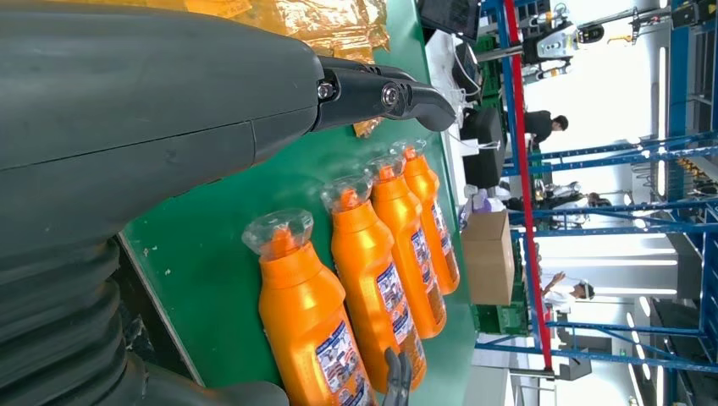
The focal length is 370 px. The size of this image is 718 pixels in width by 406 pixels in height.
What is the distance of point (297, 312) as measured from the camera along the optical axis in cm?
30.5
